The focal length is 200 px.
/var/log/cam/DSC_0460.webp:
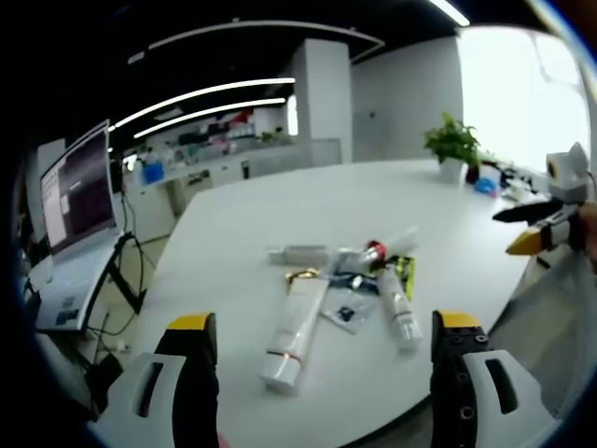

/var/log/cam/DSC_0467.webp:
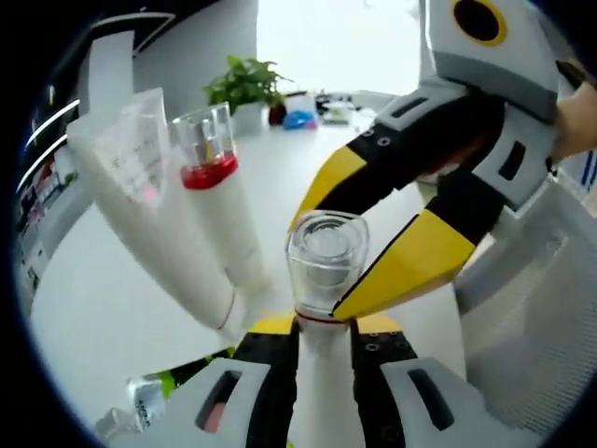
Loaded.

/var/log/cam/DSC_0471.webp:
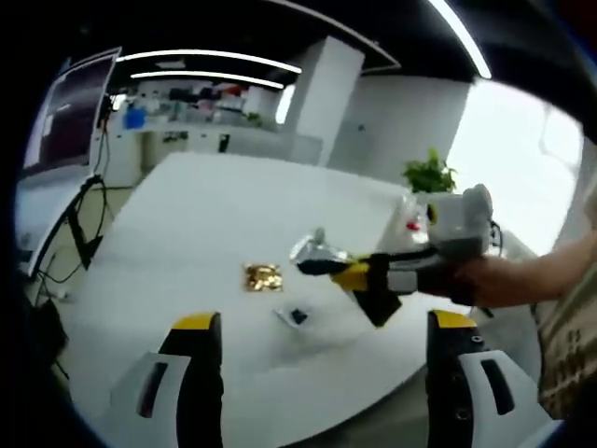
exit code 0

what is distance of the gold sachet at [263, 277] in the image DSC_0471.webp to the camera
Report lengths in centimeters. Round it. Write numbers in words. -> thirty-two centimetres
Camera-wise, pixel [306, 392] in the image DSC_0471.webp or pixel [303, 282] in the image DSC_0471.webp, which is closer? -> pixel [306, 392] in the image DSC_0471.webp
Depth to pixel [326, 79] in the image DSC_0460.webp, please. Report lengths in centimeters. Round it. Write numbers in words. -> two hundred twenty-two centimetres
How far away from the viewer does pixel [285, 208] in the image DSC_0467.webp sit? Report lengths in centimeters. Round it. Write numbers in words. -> thirty centimetres
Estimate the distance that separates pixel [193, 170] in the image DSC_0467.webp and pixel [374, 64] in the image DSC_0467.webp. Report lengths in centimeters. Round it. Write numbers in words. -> two hundred twenty-four centimetres
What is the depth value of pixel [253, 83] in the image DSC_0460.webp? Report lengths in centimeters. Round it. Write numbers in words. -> three hundred fifty-three centimetres
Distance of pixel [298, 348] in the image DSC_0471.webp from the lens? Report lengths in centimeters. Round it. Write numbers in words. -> twenty-two centimetres
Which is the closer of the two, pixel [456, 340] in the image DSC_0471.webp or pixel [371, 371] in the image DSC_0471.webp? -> pixel [456, 340] in the image DSC_0471.webp
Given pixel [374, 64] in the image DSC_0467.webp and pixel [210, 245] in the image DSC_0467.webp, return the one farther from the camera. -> pixel [374, 64] in the image DSC_0467.webp
